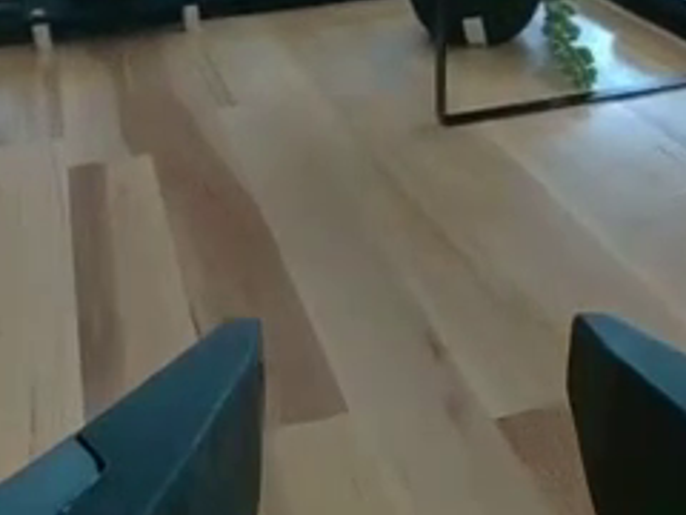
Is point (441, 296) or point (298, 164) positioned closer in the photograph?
point (441, 296)

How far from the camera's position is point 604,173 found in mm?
461

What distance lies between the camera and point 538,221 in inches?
16.76

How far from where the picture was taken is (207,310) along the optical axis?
0.376 meters

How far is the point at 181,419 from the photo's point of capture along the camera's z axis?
0.257 feet

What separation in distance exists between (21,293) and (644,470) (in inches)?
13.51

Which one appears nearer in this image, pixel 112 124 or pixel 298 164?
pixel 298 164

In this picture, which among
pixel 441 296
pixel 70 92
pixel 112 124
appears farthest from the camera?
pixel 70 92

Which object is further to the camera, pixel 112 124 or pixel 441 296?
pixel 112 124

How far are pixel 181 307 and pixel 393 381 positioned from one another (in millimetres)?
97

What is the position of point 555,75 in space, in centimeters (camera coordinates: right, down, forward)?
(13.3, -11.3, 57.1)

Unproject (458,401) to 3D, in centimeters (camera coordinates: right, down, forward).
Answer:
(4.0, 4.9, 32.5)

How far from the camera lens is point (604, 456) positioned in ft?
0.317

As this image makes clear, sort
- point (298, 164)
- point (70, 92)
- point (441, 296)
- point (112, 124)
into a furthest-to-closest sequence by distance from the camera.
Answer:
point (70, 92) → point (112, 124) → point (298, 164) → point (441, 296)

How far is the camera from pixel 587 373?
10.1 centimetres

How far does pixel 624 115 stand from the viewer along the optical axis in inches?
20.49

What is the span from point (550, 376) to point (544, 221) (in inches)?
4.32

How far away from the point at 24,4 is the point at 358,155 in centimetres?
32.3

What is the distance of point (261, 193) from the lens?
45.6 centimetres

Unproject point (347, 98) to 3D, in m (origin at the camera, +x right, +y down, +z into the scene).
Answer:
(0.003, -0.096, 0.554)

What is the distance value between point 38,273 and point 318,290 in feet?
0.404

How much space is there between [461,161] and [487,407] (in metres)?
0.186

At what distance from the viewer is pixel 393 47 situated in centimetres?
62.5
